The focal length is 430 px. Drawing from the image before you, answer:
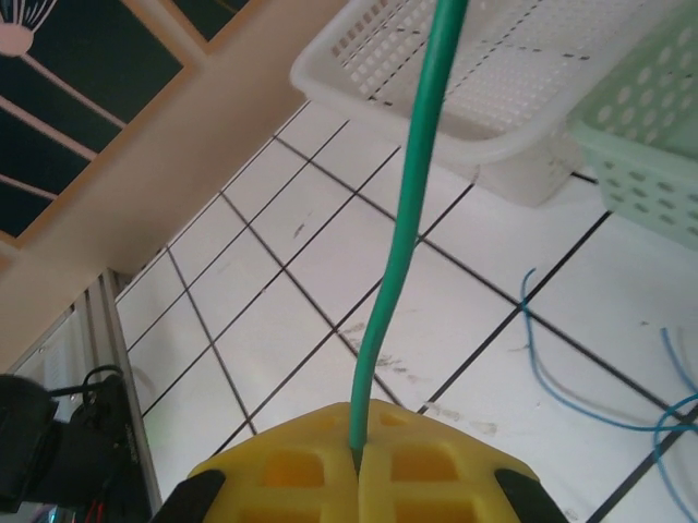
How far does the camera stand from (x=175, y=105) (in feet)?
1.829

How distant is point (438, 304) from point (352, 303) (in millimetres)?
73

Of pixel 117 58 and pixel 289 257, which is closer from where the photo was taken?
pixel 289 257

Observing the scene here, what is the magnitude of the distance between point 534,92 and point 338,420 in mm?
359

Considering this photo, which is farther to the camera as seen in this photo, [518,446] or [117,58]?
[117,58]

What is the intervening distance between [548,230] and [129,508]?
391 millimetres

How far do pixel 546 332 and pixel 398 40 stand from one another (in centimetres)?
30.7

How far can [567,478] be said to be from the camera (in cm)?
21.5

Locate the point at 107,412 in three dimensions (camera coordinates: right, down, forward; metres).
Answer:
(-0.240, 0.146, 0.424)

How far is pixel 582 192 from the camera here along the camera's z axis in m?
0.289

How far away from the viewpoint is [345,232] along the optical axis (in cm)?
39.3

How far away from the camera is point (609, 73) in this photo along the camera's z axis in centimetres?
21.5

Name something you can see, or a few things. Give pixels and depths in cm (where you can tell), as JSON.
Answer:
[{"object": "green cable", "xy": [412, 196]}, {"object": "white tiles", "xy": [273, 316], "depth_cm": 38.6}]

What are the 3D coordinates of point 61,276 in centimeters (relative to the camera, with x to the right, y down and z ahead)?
(-39.7, 1.4, 59.0)

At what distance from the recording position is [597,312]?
0.247 metres

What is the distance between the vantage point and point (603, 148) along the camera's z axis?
0.204 meters

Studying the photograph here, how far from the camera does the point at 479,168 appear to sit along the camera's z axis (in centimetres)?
27.6

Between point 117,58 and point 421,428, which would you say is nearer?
point 421,428
